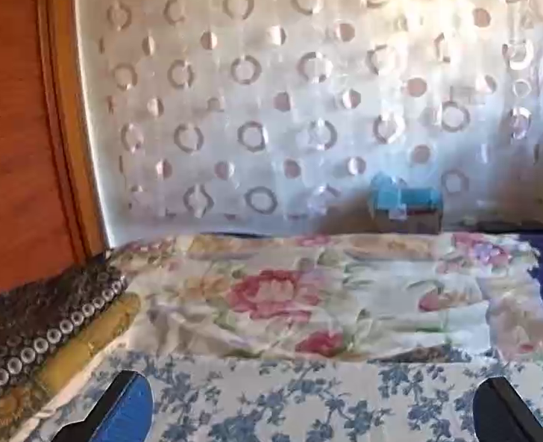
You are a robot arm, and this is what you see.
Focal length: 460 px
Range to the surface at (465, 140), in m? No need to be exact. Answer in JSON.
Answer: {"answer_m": 1.9}
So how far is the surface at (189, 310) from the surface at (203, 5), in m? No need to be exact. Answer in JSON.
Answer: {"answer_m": 1.5}
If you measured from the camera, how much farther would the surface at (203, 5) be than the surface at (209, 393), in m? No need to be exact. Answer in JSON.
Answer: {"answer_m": 1.5}
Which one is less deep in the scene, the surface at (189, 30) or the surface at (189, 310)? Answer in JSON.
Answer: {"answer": "surface at (189, 310)"}
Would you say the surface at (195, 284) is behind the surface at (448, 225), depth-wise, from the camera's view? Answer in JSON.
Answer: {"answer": false}
